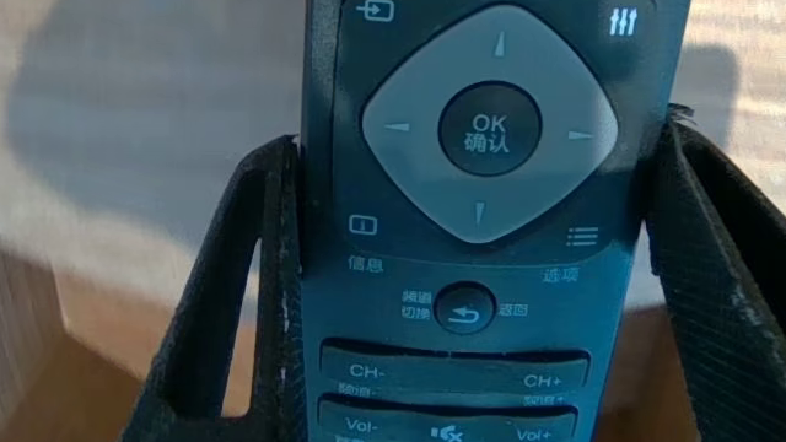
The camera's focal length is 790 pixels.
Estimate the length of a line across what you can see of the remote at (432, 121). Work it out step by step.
Real size ≈ 4.6 cm
Edge pixels: (303, 114), (657, 134)
Apparent size = √((657 - 303)² + (134 - 114)²) = 355 px
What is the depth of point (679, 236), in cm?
9.7
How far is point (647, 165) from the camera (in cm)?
10.4
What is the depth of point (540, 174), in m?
0.10
